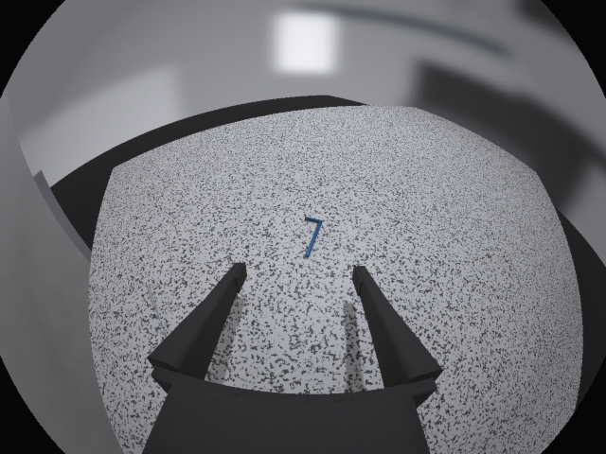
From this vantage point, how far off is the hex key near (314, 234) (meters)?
Close to 0.201 meters.
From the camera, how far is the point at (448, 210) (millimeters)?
I'd estimate 246 millimeters.
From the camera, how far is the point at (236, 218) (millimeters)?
Estimated at 221 millimeters.
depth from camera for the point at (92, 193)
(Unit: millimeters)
About 1384 millimeters from the camera.
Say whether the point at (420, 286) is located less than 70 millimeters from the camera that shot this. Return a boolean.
False
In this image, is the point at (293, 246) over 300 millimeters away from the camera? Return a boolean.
False
